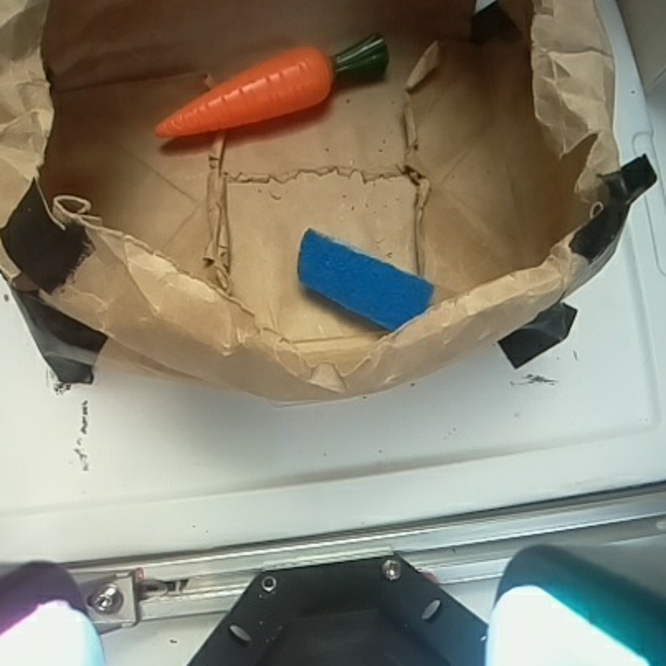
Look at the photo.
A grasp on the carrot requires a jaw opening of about 0.030 meters.
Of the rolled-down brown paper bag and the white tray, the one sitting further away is the white tray.
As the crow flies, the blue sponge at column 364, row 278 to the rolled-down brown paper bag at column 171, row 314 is 0.132 meters.
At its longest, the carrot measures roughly 0.129 meters.
